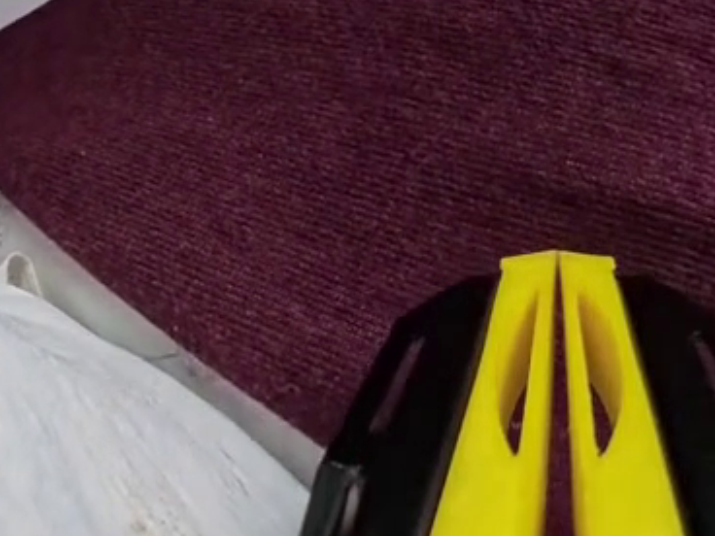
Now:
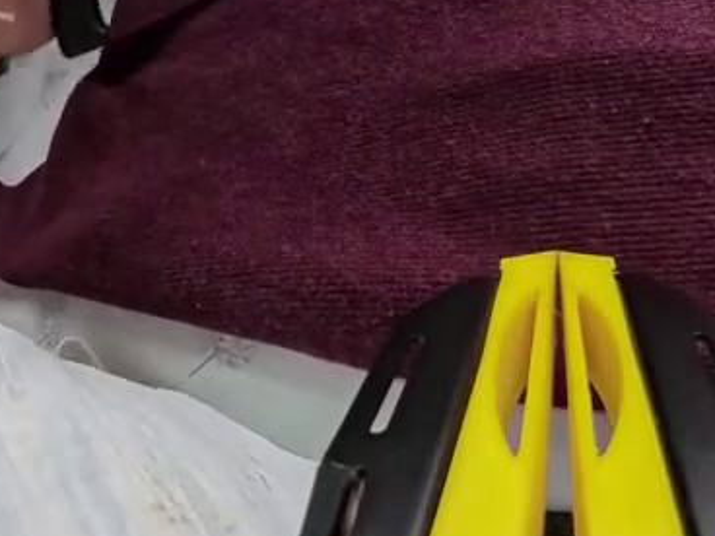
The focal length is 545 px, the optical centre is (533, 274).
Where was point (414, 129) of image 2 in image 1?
[493, 214]
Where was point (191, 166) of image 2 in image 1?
[200, 122]
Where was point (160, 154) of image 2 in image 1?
[165, 85]
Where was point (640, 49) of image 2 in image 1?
out of view
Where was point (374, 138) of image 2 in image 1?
[439, 200]
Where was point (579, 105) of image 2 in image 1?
[694, 281]
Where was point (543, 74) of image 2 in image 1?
[668, 223]
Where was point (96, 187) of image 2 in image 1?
[79, 90]
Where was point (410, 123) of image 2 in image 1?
[490, 203]
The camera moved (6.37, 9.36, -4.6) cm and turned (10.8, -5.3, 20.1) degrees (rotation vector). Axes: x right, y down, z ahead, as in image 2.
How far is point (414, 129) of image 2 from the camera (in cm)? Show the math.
Match in image 1: (493, 214)
Lens distortion: small
Without the rotation = (493, 214) rotated by (-10.8, 5.3, -20.1) degrees = (542, 324)
Disparity in y = 324 - 129 = 195 px
Pixels from centre = 324 - 274 = 50 px
Depth = (focal length * move down - pixels from centre * move ahead) / disparity = (545 * 9.36 - 50 * (-4.6)) / 195 = (5101.2 - (-230)) / 195 = 5331.2 / 195 = 27.3 cm
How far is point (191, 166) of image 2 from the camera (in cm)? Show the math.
Match in image 1: (200, 122)
Lens distortion: too large to triangulate
Estimated depth: about 29.5 cm
